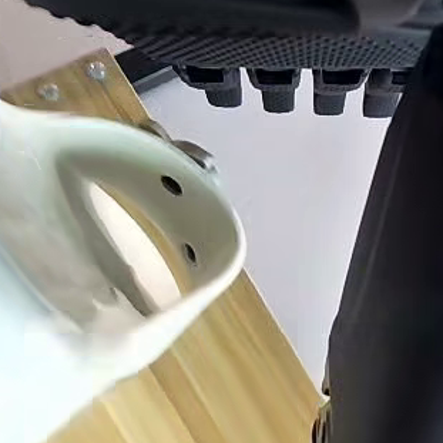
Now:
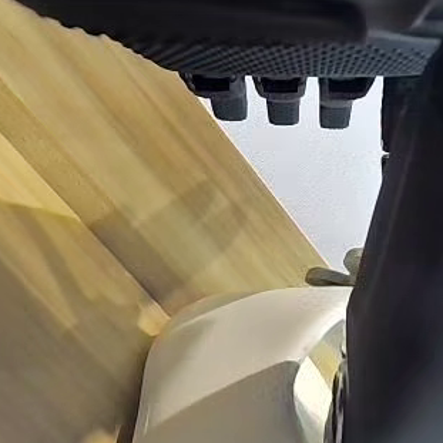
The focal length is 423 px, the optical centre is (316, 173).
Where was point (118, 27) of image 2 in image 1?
on the gripper
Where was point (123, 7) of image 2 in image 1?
on the gripper
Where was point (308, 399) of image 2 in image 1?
out of view
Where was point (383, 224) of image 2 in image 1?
on the gripper
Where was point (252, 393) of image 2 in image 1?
out of view
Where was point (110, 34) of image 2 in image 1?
on the gripper
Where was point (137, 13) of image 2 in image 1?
on the gripper
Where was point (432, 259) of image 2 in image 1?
on the gripper
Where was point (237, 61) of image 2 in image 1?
on the gripper
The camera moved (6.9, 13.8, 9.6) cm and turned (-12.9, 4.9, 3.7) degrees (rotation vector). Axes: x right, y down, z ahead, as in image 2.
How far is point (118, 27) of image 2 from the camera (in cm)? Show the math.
Same point in image 1: it moves with the camera, so can't triangulate
Depth by eye ≈ 6.1 cm
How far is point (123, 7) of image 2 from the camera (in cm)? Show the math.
Same point in image 1: it moves with the camera, so can't triangulate
Depth by eye ≈ 5.6 cm
